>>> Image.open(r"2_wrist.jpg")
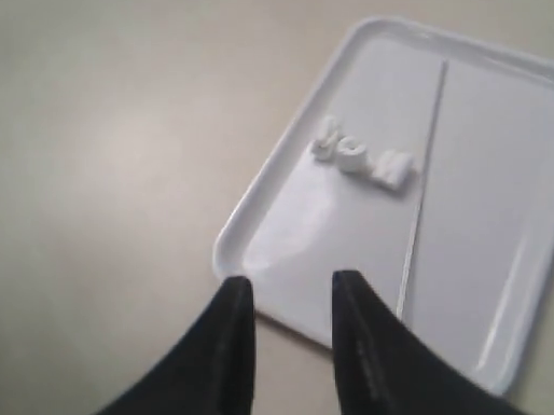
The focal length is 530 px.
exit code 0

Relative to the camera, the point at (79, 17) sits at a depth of 49.7cm.
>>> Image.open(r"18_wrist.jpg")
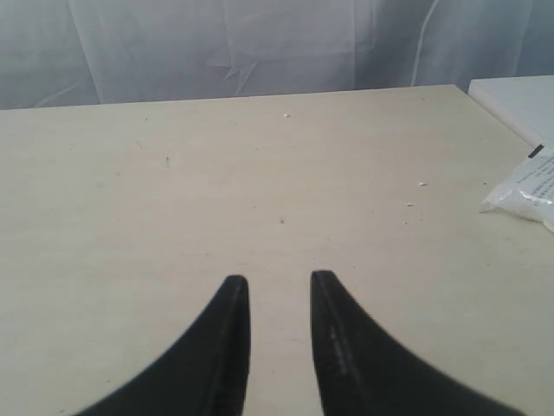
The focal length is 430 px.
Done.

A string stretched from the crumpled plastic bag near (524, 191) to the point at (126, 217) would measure 38.3cm.
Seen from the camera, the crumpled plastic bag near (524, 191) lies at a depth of 40.5cm.
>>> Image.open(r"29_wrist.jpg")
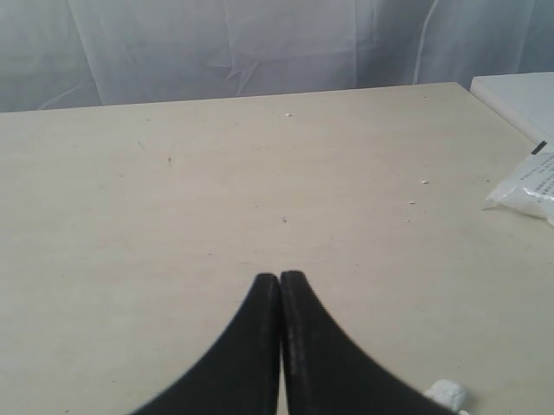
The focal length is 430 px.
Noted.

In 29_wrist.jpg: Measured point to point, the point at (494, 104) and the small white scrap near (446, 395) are 47.5cm apart.
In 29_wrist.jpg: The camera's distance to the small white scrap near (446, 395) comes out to 25.5cm.
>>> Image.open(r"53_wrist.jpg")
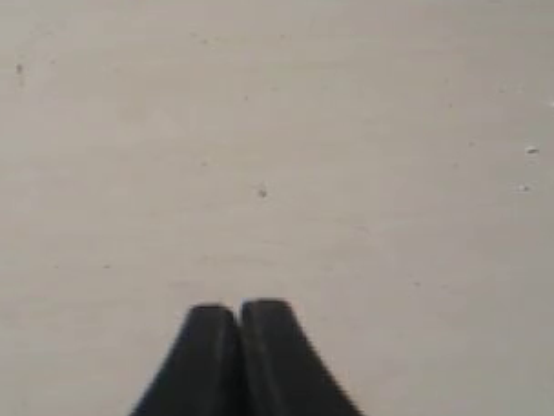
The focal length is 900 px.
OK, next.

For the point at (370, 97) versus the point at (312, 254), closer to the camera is the point at (312, 254).
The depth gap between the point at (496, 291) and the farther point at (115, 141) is 8.4cm.
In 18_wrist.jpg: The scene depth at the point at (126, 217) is 42.5cm.
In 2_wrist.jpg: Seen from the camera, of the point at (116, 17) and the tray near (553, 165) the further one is the point at (116, 17).
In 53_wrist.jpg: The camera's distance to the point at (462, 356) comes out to 33.9cm.
